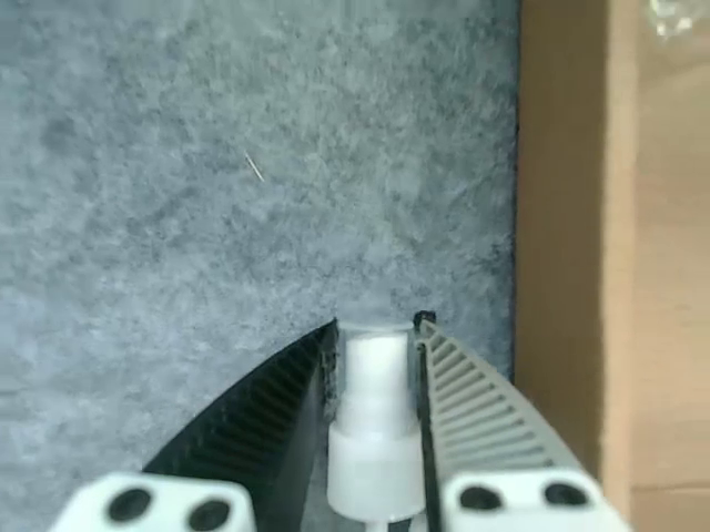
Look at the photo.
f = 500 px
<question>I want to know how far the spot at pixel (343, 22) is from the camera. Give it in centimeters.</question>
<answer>11.2 cm</answer>
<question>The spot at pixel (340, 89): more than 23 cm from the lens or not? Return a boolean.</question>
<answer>False</answer>
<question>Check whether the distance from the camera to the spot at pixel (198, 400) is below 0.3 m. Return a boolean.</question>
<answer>True</answer>
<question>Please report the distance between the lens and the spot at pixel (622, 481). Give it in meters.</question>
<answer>0.081 m</answer>
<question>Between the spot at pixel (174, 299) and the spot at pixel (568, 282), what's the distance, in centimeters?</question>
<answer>8.6 cm</answer>
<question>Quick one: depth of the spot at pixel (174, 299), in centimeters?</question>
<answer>11.9 cm</answer>
